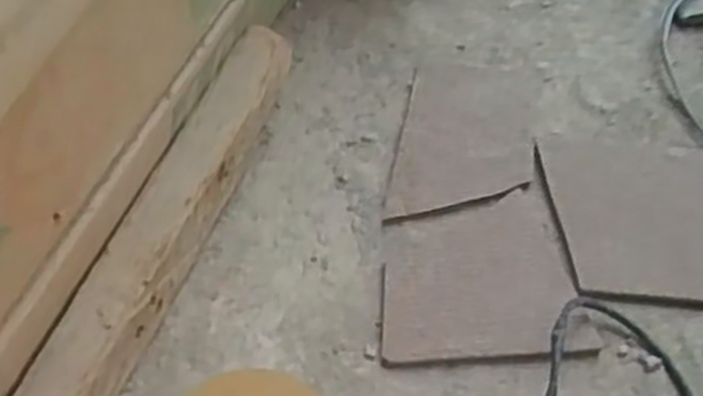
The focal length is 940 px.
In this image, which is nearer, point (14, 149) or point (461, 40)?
point (14, 149)

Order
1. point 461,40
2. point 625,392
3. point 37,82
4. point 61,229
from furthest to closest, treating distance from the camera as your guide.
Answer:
1. point 461,40
2. point 625,392
3. point 61,229
4. point 37,82

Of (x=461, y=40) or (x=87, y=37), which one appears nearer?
(x=87, y=37)

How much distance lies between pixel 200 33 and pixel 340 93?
194 mm

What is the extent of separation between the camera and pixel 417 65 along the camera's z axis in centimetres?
85.4

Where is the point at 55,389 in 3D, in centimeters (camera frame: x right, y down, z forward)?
(-19.1, 12.3, 60.2)

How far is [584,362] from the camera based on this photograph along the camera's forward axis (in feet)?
2.263

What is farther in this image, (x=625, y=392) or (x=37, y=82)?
(x=625, y=392)

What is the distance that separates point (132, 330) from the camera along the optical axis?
65.1cm

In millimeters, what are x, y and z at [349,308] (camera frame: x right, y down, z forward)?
(-2, 83, 709)

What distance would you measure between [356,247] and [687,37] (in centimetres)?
38.0

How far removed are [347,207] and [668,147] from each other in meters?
0.277

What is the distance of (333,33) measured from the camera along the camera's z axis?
880 mm

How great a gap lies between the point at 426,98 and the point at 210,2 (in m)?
0.232

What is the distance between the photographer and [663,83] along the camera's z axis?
842 millimetres

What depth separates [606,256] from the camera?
0.728 meters

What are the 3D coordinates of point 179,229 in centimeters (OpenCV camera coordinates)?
(-12.3, 2.3, 67.4)

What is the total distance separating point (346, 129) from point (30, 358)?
33.2cm

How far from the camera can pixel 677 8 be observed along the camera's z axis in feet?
2.892

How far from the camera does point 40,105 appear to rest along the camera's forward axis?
1.667 feet

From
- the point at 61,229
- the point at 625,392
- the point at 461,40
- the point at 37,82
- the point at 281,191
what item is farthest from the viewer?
the point at 461,40

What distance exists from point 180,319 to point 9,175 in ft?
0.767

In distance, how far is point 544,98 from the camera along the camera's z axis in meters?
0.832
